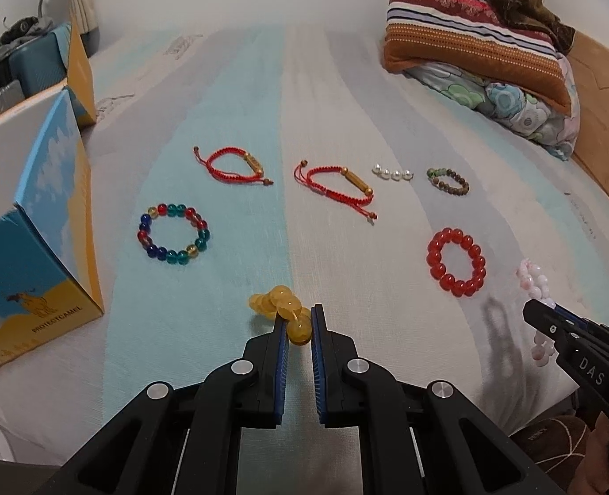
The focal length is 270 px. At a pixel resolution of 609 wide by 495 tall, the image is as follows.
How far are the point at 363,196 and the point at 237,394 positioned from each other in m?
0.240

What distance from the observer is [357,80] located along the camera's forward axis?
59.6cm

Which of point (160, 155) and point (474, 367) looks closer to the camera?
point (474, 367)

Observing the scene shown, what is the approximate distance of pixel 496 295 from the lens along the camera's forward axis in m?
0.224

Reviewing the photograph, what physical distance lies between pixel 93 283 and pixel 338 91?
550 mm

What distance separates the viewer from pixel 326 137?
347 mm

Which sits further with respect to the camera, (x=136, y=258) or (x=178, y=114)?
(x=178, y=114)

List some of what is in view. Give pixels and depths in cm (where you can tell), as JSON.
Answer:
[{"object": "yellow bead bracelet", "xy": [281, 303]}, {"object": "striped bedspread", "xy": [221, 93], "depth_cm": 44.0}]

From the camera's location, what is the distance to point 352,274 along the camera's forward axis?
217 millimetres

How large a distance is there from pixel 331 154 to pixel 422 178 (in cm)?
12.0

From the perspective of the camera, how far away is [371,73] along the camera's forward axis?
0.672 metres

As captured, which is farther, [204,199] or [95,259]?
[204,199]

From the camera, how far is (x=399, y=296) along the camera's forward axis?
0.211 metres

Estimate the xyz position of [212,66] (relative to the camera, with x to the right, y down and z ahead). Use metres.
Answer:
(-0.239, -0.480, 0.571)

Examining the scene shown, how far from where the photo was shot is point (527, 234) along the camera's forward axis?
293 millimetres

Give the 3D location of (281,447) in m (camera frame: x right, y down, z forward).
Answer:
(-0.013, 0.124, 0.136)

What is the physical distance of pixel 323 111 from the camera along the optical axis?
0.416 metres

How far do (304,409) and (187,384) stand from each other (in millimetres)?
78
